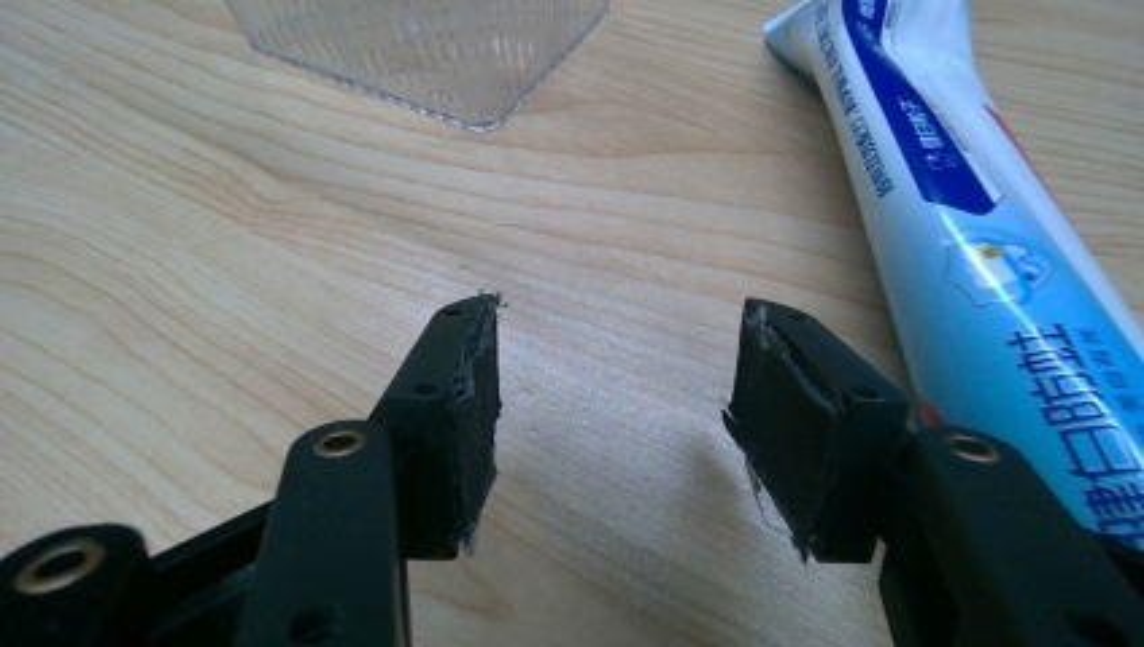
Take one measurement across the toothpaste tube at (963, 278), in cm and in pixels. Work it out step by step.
Physical span ≈ 3.4 cm
Edges: (892, 308), (1072, 234)
Span in the image = √((1072 - 892)² + (308 - 234)²) = 195 px
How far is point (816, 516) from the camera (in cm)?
7.3
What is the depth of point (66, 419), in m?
0.126
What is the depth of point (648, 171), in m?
0.161
